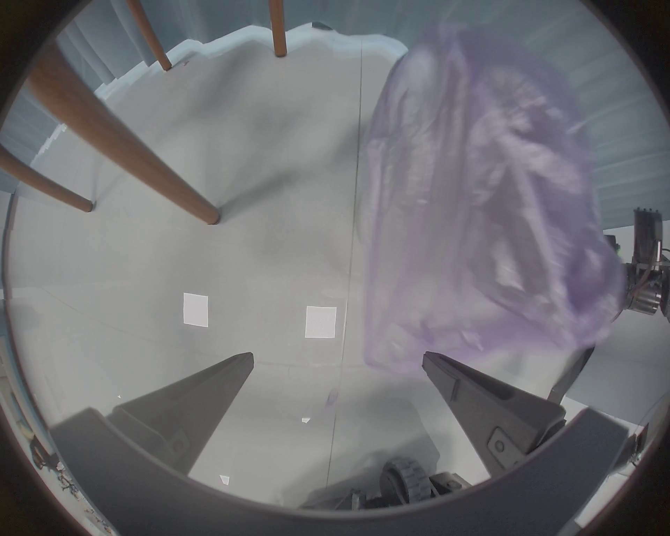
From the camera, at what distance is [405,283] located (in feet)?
0.963

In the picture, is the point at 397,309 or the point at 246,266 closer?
the point at 246,266

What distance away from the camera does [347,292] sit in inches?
10.98

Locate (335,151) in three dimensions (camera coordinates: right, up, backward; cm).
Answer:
(0.3, 19.9, -27.4)

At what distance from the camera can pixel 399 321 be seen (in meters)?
0.292

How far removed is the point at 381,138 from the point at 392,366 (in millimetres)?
416

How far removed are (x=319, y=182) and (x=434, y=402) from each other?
1.623 feet

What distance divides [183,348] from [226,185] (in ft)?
0.926

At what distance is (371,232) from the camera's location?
0.933 ft

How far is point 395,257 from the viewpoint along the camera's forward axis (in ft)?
0.953

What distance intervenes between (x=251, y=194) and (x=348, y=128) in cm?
20.8

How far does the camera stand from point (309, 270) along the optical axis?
27.0cm

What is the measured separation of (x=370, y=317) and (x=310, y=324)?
9.7 centimetres

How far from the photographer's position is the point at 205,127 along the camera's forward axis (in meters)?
0.236

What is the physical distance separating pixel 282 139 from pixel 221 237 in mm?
193

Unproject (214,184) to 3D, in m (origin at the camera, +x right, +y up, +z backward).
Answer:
(-0.195, 0.137, -0.245)

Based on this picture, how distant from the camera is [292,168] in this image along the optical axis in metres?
0.264

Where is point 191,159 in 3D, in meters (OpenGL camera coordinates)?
(-0.251, 0.193, -0.235)

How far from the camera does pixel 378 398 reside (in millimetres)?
288
